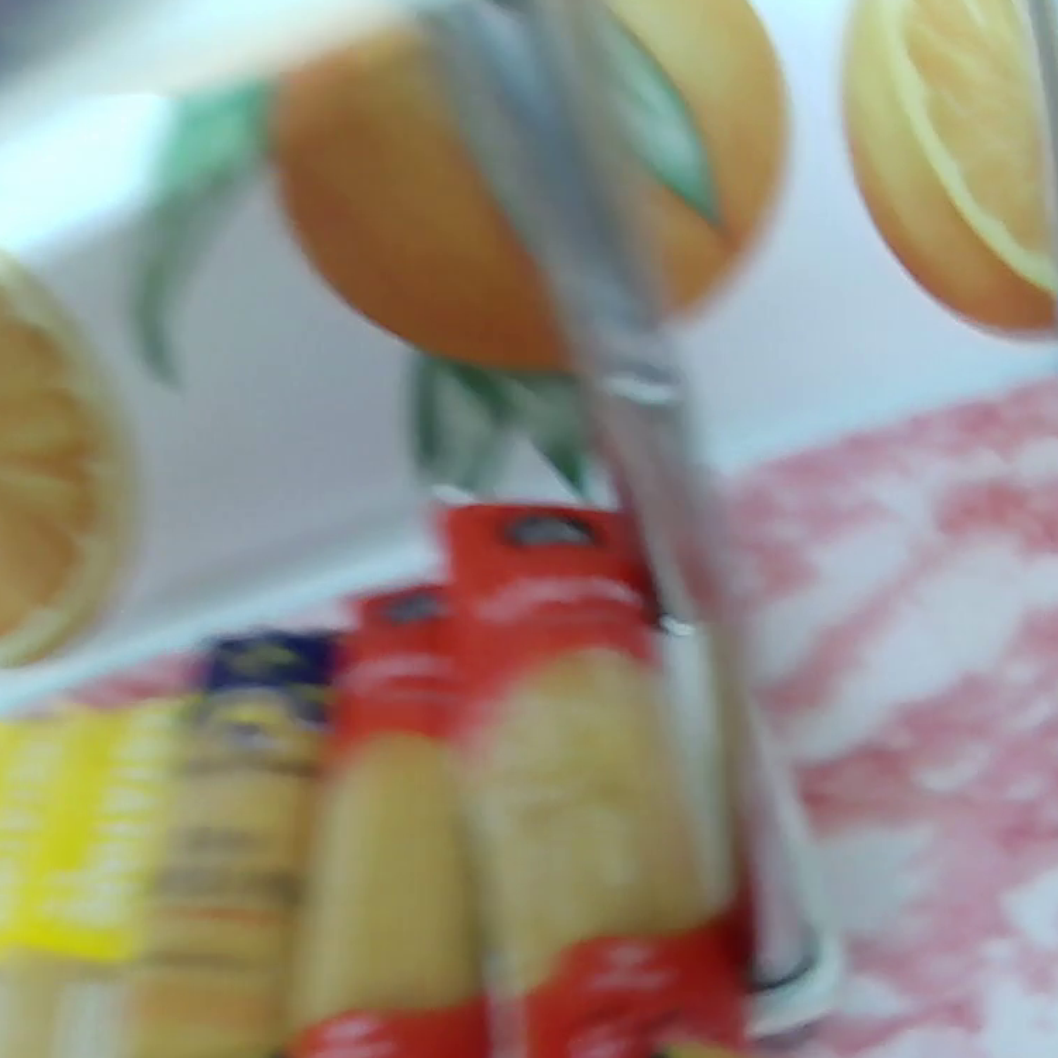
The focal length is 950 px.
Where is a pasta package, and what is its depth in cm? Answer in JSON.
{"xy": [386, 998], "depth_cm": 26.4}
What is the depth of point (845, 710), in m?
0.39
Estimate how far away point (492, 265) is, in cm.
47.0
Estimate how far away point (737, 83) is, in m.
0.40
